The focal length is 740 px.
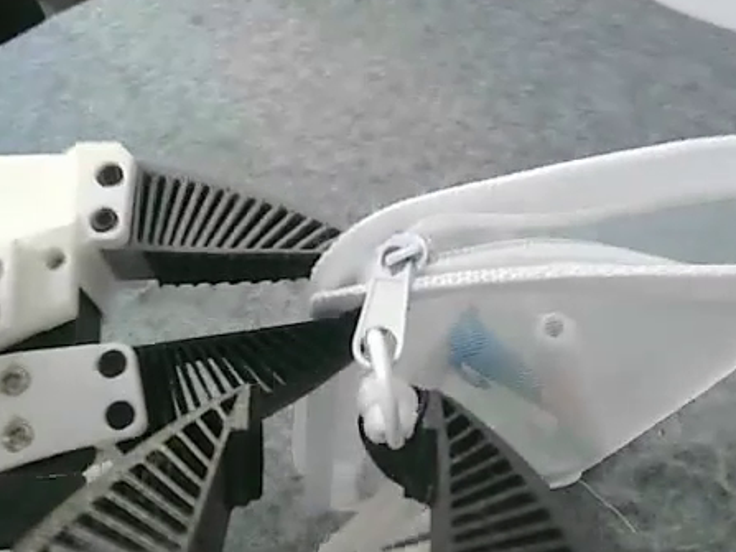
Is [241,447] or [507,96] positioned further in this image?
[507,96]

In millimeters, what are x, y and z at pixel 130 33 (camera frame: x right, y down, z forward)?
(-201, -206, 620)

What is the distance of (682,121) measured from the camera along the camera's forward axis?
1.553ft

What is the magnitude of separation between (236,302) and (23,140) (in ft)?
0.826

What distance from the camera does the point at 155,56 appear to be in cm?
59.4

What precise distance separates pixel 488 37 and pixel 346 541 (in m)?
0.382

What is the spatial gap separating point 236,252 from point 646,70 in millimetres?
415

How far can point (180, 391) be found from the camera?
0.174m

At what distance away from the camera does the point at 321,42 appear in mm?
577

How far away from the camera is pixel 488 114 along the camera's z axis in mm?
498

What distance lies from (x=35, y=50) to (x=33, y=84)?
50mm

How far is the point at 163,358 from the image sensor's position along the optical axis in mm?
175

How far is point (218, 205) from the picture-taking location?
186mm

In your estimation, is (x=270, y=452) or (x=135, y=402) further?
(x=270, y=452)

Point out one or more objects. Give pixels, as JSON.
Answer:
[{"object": "pouch", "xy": [642, 284]}]

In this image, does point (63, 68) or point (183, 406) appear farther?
point (63, 68)

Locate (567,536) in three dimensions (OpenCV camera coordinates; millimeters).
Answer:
(26, 34, 101)

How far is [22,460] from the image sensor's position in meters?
0.154
